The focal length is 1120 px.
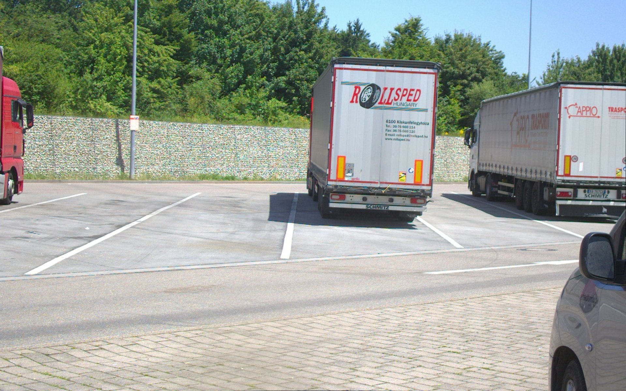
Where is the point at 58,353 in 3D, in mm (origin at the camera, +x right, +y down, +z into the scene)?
(-1832, 1170, 8104)

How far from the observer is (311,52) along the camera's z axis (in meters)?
59.9

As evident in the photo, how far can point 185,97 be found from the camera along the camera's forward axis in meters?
55.2

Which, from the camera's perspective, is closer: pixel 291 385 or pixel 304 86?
pixel 291 385

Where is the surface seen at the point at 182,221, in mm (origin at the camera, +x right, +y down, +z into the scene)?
(-2955, 695, 25768)

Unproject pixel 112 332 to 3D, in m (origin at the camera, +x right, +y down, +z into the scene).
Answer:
(-1.77, 1.24, 9.93)

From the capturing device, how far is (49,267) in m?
16.4

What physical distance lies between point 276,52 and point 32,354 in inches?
2016

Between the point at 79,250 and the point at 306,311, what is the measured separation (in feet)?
27.1

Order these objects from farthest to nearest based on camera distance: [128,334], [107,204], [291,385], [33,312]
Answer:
1. [107,204]
2. [33,312]
3. [128,334]
4. [291,385]

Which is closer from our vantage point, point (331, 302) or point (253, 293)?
point (331, 302)

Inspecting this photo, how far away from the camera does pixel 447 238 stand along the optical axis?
80.7ft

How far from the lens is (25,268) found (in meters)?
16.2

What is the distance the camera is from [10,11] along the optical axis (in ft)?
164

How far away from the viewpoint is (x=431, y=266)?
17910 mm

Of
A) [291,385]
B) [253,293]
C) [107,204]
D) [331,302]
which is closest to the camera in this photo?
[291,385]

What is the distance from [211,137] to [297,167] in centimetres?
543

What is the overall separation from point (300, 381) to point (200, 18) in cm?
5165

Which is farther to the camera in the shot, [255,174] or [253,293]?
[255,174]

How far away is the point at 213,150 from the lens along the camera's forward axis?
170 ft

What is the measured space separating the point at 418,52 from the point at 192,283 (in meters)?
51.8

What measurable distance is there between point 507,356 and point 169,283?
266 inches

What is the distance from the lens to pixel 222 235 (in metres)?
22.8
